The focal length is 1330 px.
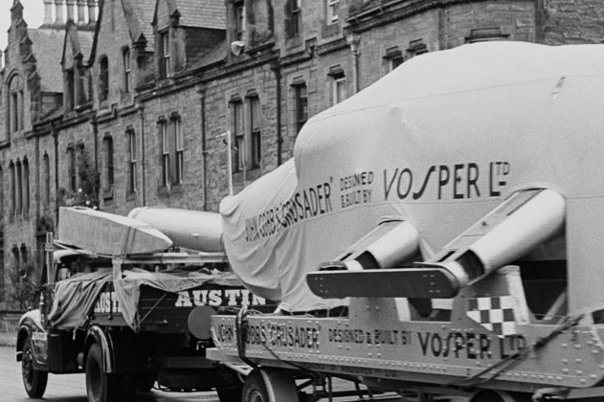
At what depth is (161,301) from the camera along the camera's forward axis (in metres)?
18.1

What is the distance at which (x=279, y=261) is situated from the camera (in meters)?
14.7

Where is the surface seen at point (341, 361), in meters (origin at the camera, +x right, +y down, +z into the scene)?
(0.36, 1.46, 12.12)

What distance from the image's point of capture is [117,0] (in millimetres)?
53811

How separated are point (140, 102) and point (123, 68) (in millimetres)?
2682

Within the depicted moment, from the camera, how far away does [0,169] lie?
67754mm

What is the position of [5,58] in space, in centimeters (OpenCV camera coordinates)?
(-1513, -725, 6868)

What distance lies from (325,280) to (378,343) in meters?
0.71

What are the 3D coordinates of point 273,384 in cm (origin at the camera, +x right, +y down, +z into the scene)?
(-30, 192, 1394)

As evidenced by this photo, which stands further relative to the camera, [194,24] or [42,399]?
[194,24]

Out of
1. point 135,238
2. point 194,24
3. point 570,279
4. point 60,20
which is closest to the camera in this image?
point 570,279

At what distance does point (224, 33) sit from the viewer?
1953 inches

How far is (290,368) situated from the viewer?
13820 mm

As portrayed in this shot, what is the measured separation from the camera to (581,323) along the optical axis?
31.1 ft

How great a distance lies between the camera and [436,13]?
33.0 m

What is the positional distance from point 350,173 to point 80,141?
45.6 meters

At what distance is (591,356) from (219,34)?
1623 inches

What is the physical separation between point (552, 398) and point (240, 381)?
29.4 feet

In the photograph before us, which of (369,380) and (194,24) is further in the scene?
(194,24)

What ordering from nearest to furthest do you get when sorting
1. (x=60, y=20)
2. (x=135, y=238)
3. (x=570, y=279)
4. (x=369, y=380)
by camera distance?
(x=570, y=279)
(x=369, y=380)
(x=135, y=238)
(x=60, y=20)

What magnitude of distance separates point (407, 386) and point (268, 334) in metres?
2.43

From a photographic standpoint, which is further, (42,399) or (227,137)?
(227,137)

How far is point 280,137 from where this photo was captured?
41.0 metres
